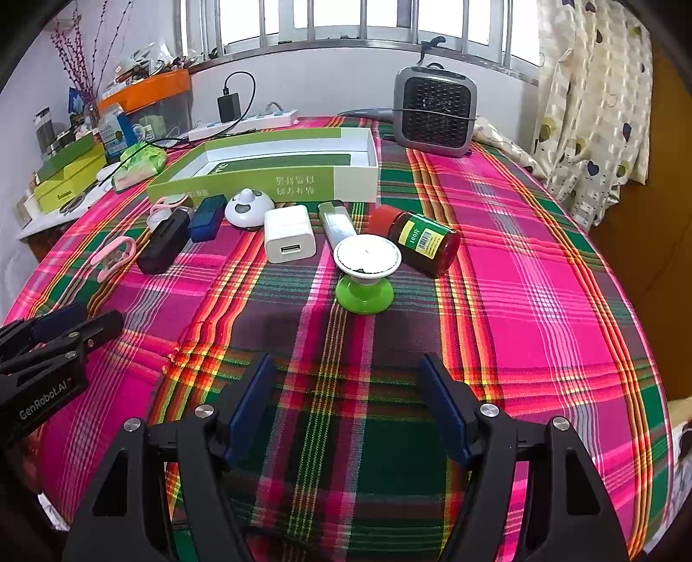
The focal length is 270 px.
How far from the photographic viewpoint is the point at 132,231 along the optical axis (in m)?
0.215

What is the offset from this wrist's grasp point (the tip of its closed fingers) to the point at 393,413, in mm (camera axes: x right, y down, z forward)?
(20, 17, -22)

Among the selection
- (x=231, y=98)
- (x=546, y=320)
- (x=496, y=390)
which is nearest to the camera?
(x=496, y=390)

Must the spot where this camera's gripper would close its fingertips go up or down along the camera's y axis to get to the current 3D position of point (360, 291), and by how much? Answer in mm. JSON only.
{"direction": "up", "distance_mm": 36}

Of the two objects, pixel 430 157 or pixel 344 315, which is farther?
pixel 430 157

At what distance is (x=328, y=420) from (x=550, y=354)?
0.132m

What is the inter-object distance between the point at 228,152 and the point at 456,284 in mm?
327

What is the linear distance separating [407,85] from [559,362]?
13.98 inches

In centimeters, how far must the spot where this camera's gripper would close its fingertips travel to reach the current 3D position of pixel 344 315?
2.7

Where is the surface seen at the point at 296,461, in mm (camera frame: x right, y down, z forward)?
(-19, 70, 92)

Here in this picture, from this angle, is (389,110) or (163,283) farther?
(389,110)

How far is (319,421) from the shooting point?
105 mm

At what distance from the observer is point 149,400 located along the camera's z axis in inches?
4.09

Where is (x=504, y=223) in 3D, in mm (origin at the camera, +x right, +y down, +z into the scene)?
(149, -62, 211)

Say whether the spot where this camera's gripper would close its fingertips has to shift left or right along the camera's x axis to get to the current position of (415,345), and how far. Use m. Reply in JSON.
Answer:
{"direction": "right", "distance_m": 0.035}

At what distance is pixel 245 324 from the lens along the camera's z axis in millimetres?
139

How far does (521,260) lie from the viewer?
0.176 metres

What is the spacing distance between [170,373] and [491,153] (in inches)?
21.66

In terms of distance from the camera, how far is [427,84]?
0.261m

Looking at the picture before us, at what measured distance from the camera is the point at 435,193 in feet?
0.802

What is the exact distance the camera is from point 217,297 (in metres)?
0.153

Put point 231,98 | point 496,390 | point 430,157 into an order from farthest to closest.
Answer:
1. point 231,98
2. point 430,157
3. point 496,390

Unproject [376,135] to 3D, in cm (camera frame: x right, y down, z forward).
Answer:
(5.6, -26.5, 39.7)

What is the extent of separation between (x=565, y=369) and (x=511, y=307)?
5.5cm

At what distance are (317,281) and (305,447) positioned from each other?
9.6 centimetres

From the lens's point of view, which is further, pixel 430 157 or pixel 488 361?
pixel 430 157

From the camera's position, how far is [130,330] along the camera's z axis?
0.133 metres
